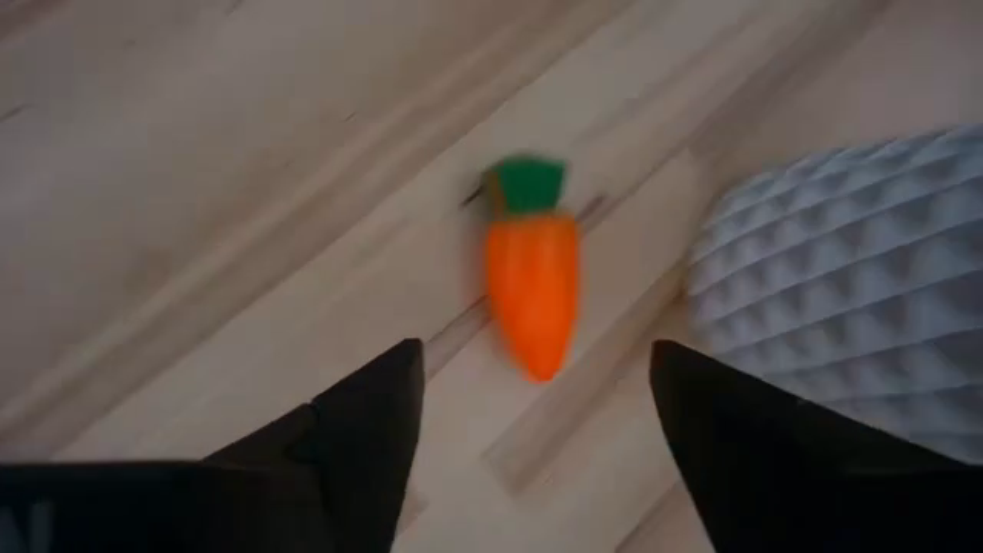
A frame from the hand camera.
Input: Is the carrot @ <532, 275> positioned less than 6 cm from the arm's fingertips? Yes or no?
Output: No.
